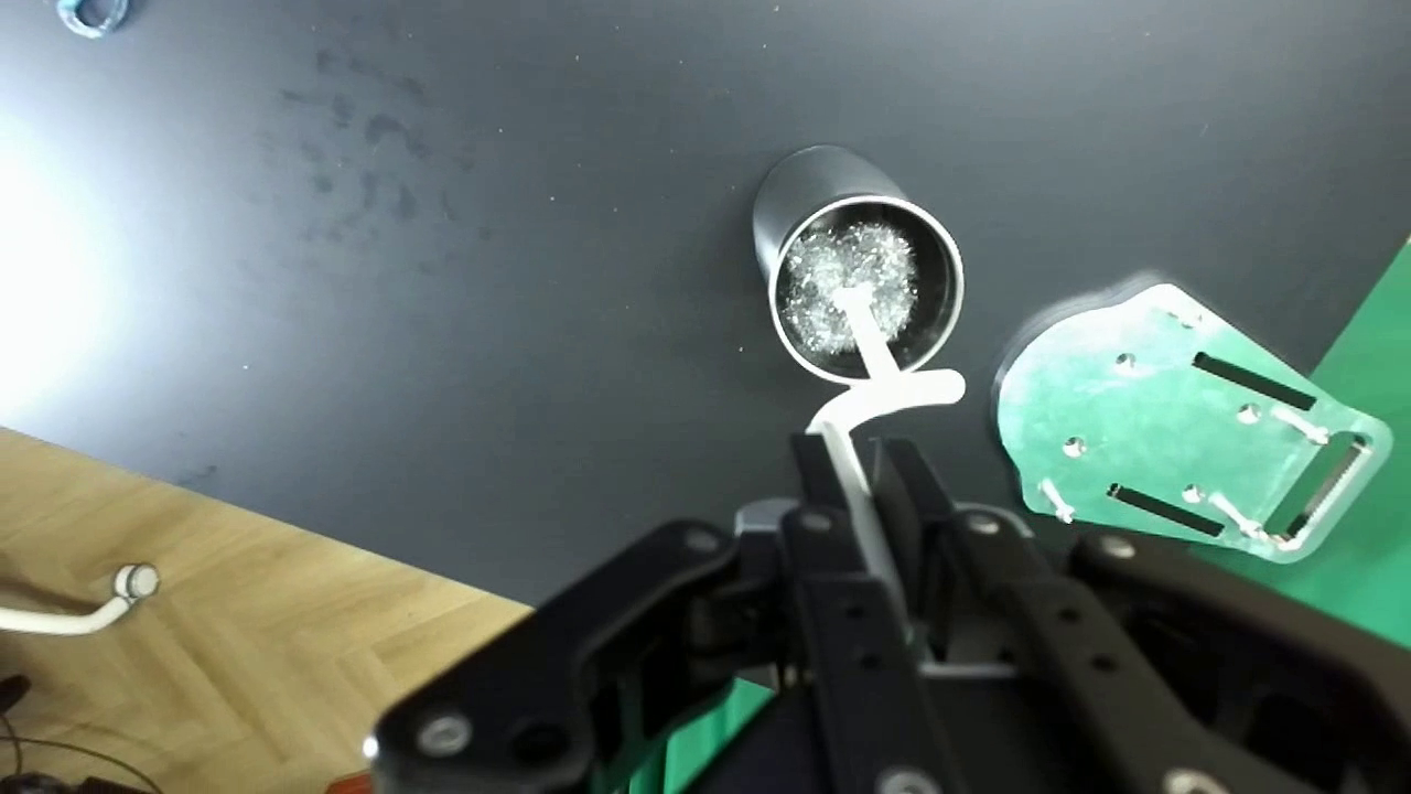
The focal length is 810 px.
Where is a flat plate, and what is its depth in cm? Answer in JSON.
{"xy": [1163, 441], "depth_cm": 59.7}
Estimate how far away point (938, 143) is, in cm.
54.9
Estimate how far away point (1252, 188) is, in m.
0.549
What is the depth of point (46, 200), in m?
0.594
